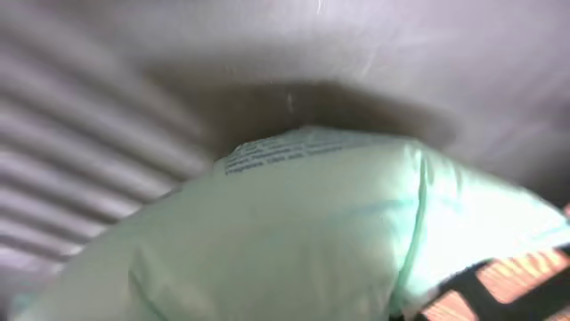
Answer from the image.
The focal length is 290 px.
The pale green bag @ 294,233 sits 78 mm from the camera.
The surface at 30,266 sits 157 mm from the camera.
The surface at 96,221 sits 146 mm from the camera.
